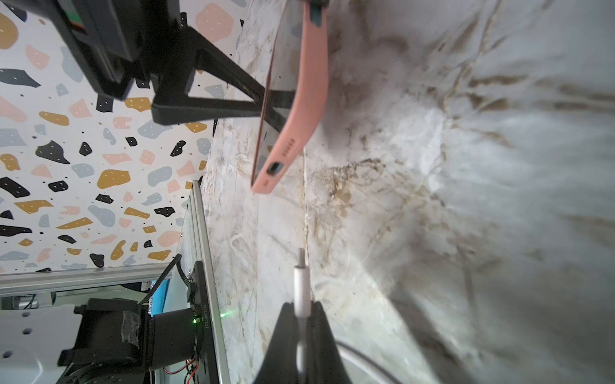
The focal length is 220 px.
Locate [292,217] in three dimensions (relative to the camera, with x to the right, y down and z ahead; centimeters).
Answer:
(-0.8, 2.0, 17.5)

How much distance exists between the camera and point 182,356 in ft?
0.968

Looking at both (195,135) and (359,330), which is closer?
(359,330)

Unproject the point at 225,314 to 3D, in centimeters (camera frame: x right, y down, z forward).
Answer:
(-9.8, 14.5, 27.1)

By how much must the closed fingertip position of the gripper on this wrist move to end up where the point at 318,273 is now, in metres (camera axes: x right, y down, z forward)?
(0.009, 0.001, 0.050)

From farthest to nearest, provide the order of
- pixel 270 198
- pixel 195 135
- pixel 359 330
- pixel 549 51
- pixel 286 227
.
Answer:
1. pixel 195 135
2. pixel 270 198
3. pixel 286 227
4. pixel 359 330
5. pixel 549 51

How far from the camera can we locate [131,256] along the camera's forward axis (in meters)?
0.574

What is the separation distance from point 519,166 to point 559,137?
12mm

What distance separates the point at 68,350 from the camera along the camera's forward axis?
0.723 ft

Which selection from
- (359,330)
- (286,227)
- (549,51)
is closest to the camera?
(549,51)

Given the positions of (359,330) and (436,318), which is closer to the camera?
(436,318)

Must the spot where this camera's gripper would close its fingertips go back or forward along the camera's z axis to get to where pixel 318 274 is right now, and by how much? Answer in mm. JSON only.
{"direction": "forward", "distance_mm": 49}

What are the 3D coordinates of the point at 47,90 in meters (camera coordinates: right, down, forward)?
(-0.408, -0.149, 0.343)

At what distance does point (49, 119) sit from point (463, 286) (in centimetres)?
58.3

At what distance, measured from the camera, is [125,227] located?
1.714 ft

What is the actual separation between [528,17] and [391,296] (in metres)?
0.113

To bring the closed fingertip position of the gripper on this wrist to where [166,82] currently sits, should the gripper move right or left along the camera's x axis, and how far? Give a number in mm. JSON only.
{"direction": "left", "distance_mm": 86}

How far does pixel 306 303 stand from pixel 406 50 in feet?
0.397

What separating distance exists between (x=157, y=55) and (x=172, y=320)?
0.317 metres

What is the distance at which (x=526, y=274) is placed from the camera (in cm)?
6.9

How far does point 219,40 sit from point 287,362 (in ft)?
1.572

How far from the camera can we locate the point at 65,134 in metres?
0.383

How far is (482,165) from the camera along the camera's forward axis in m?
0.081

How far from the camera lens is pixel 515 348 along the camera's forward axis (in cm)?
6.9

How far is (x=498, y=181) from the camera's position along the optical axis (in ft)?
0.252

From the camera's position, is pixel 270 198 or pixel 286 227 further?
pixel 270 198

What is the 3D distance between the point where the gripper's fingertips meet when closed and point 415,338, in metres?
0.049
